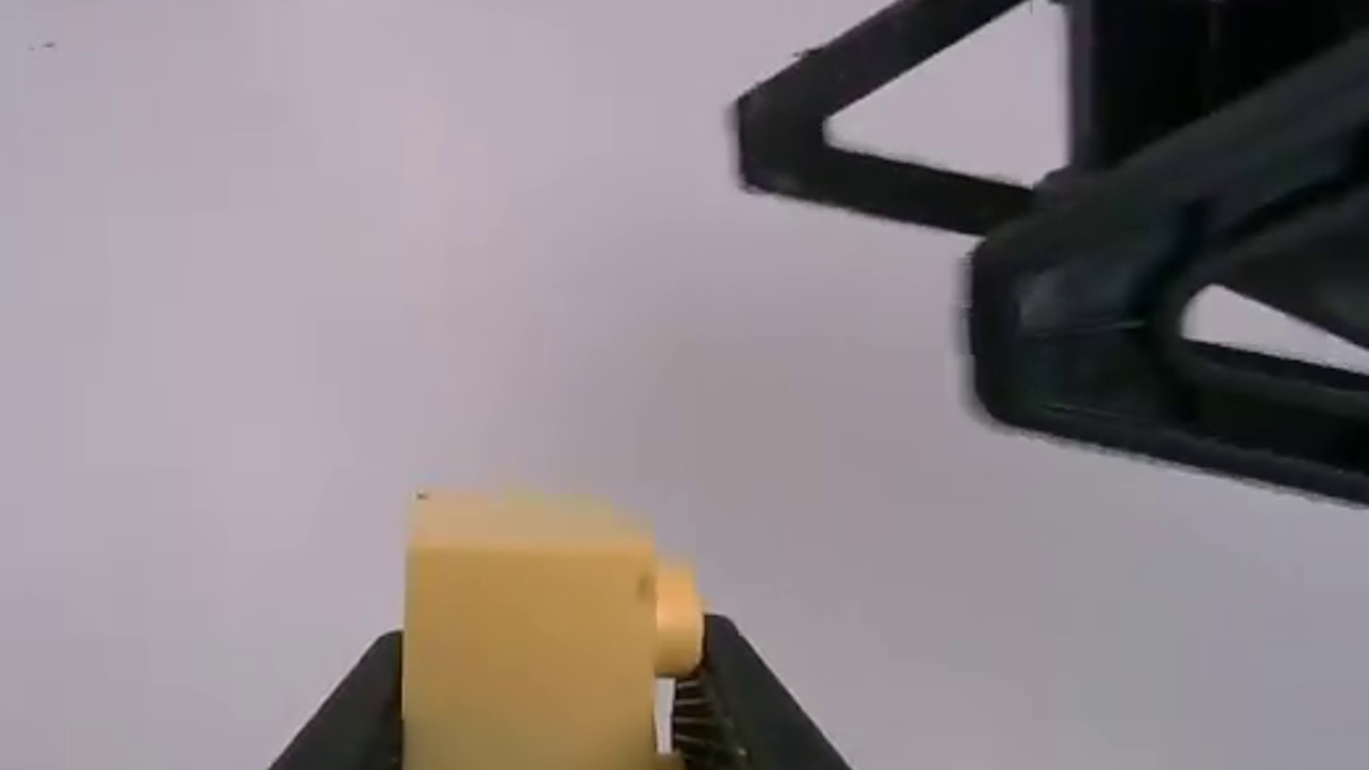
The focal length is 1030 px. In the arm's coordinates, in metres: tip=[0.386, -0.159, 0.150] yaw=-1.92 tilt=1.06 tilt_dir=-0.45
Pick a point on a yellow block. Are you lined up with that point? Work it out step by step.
Yellow block: pixel (529, 721)
Where the gripper would land if lowered straight down: (555, 681)
Gap right in the image: about -0.006 m
Gap up in the image: about -0.007 m
Image right, in the arm's axes = (cos(yaw), sin(yaw)) = (cos(-1.92), sin(-1.92)) = (-0.342, -0.940)
Image up, in the arm's axes = (-sin(yaw), cos(yaw)) = (0.940, -0.342)
Move = gap right * image right + gap up * image up = -0.006 * (-0.342, -0.940) + (-0.007) * (0.940, -0.342) = (-0.005, 0.008) m
Target = tip + move = (0.386, -0.159) + (-0.005, 0.008) = (0.381, -0.151) m
Distance to move = sqrt((-0.005)^2 + 0.008^2) = 0.009 m
Lined up (within 0.02 m)? 0.009 < 0.02, so yes
